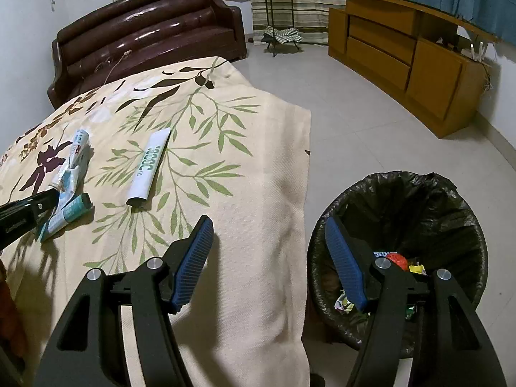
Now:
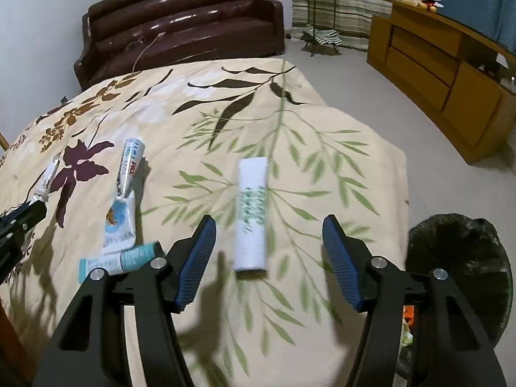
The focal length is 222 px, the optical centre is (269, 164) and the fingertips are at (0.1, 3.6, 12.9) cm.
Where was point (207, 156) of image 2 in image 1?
[131, 135]
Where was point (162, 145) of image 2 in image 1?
[105, 136]
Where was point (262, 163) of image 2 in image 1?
[166, 132]
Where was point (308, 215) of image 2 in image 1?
[190, 161]
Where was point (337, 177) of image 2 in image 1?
[219, 131]
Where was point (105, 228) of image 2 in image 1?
[59, 197]
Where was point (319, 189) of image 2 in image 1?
[202, 142]
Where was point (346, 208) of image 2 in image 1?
[220, 152]
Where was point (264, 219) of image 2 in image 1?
[153, 167]
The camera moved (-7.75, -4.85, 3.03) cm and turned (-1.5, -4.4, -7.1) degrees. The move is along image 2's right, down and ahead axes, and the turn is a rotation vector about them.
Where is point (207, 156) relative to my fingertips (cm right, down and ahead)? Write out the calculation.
In image 1: (131, 135)
Lens distortion: too large to triangulate
Depth by eye: about 19.5 cm
Right of the camera: about -5.6 cm
Down from the camera: about -0.7 cm
Offset = (right, down, depth) - fingertips = (-5.6, -0.7, 19.5) - (0.1, 3.6, 12.9) = (-5.7, -4.3, 6.6) cm
If I closed now, would that point be between the fingertips? no
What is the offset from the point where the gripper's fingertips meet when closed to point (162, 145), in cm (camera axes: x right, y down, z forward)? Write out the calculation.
In image 1: (105, 136)
Lens distortion: too large to triangulate
Depth by eye: about 20.9 cm
Right of the camera: about -11.0 cm
Down from the camera: about -2.0 cm
Offset = (right, down, depth) - fingertips = (-11.0, -2.0, 20.9) - (0.1, 3.6, 12.9) = (-11.1, -5.6, 8.0) cm
If I closed now, would that point be between the fingertips? no
